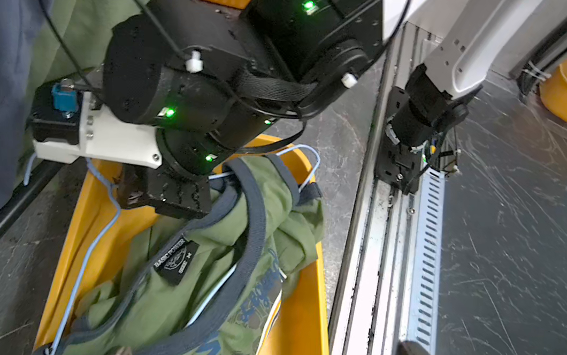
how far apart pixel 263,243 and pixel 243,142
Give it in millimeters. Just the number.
112
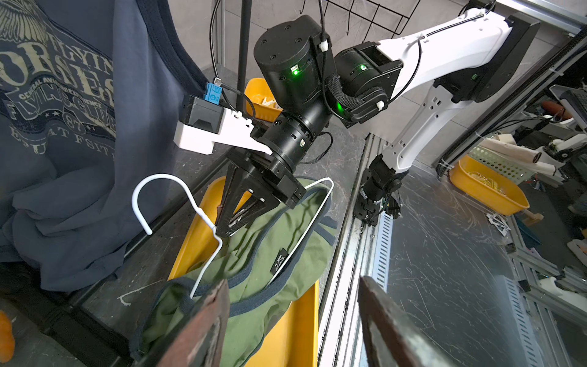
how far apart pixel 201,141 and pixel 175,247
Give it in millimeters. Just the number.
321
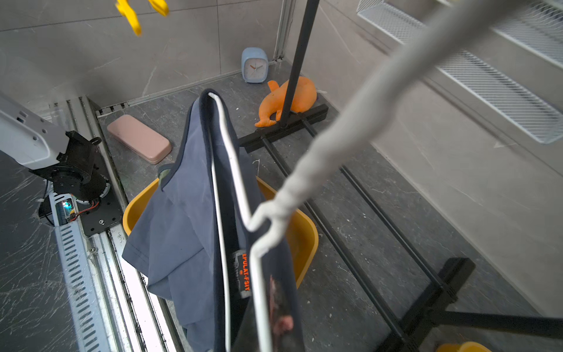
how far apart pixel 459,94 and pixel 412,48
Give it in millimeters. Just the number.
576
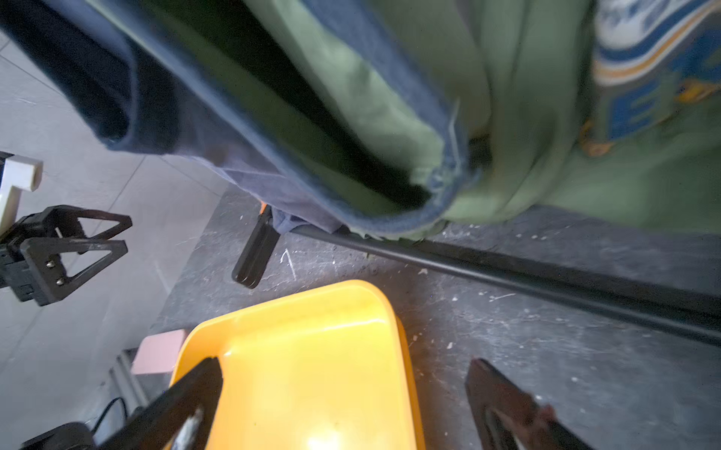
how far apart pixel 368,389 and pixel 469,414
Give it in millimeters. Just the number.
103
